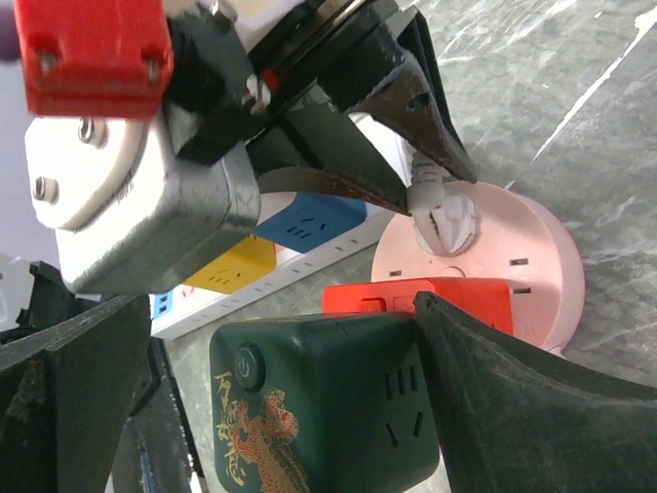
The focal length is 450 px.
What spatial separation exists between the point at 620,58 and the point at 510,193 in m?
0.107

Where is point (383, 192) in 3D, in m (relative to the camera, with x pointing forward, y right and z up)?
(0.202, 0.024, 0.024)

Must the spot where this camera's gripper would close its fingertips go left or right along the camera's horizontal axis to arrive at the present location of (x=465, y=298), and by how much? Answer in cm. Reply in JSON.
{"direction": "right", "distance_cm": 6.8}

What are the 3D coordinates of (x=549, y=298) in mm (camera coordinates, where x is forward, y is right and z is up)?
(192, 92, -22)

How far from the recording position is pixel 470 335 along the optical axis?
10.4 centimetres

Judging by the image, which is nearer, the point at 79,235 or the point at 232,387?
the point at 79,235

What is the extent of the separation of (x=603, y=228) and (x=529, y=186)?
0.044m

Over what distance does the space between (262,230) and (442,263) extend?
0.109 m

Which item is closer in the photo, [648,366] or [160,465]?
[648,366]

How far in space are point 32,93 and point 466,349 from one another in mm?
97

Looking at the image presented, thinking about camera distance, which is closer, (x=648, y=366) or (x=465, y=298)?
(x=465, y=298)

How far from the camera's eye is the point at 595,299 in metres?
0.215

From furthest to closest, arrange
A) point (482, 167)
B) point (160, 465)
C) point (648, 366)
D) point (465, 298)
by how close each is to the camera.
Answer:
point (160, 465), point (482, 167), point (648, 366), point (465, 298)

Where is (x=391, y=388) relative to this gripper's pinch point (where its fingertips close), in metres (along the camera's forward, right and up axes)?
(-0.022, 0.034, -0.022)

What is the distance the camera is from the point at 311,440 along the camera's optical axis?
107 mm

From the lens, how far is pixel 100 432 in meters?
0.108

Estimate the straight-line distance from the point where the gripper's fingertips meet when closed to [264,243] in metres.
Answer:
0.173

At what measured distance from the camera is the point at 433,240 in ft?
0.718

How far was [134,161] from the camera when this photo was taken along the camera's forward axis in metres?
0.077

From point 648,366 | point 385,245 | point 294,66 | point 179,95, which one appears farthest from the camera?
point 385,245

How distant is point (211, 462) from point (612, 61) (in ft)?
1.247

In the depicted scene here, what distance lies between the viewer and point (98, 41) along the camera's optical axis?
5.9 centimetres

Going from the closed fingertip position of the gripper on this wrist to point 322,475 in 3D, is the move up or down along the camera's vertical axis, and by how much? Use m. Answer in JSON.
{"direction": "down", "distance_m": 0.036}

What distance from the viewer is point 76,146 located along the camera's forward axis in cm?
8.1

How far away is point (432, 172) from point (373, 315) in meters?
0.101

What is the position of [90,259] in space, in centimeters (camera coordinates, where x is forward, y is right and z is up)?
(8.4, -4.7, -0.3)

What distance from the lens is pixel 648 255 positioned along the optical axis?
20.7 cm
